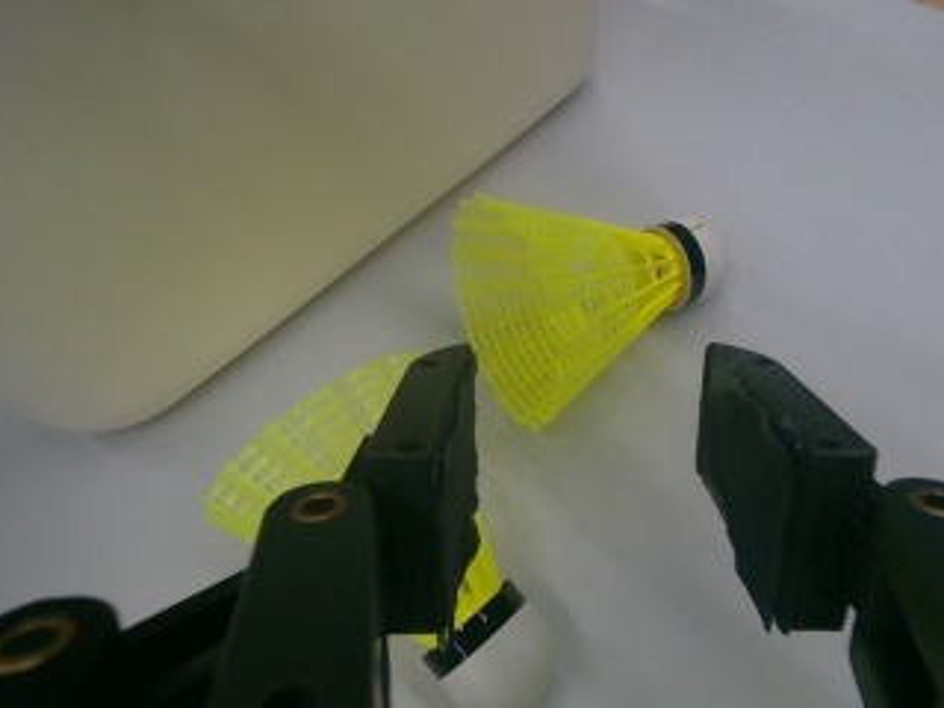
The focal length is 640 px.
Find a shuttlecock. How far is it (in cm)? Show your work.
Location: (570, 278)
Endpoints: (515, 204), (627, 345)
Size in the image = √((627 - 515)² + (345 - 204)²) = 180 px
Real size ≈ 5.0 cm
Distance from the camera = focal length · real size / size in the image = 640 · 5.0 / 180 = 17.8 cm
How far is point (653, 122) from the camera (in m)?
0.253
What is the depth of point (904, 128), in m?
0.239
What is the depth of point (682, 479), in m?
0.177
